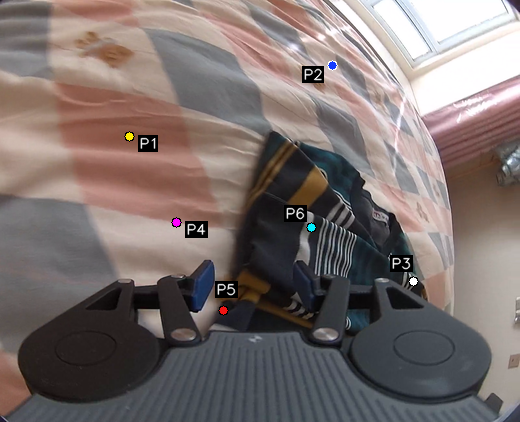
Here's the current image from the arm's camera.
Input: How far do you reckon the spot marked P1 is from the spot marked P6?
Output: 218 mm
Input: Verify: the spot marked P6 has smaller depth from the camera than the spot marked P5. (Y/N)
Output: N
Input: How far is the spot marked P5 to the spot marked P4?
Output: 90 mm
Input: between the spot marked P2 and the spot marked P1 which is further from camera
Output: the spot marked P2
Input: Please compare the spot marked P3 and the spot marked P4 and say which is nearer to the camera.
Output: the spot marked P4
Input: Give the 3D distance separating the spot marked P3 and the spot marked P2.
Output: 521 mm
